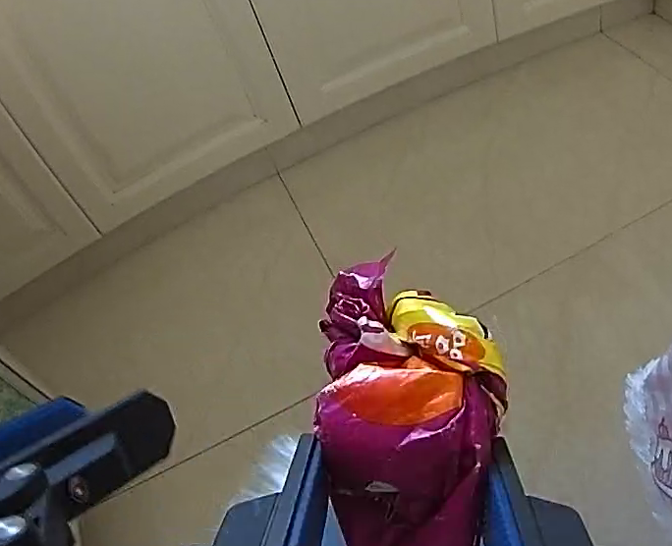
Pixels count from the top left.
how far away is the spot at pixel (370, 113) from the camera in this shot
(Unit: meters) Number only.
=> 1.168
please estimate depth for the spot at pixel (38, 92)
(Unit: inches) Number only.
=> 34.3
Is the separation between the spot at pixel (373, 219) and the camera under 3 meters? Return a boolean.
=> True
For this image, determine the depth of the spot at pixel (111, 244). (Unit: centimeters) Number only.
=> 114.0
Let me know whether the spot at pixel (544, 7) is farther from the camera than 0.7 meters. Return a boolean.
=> True
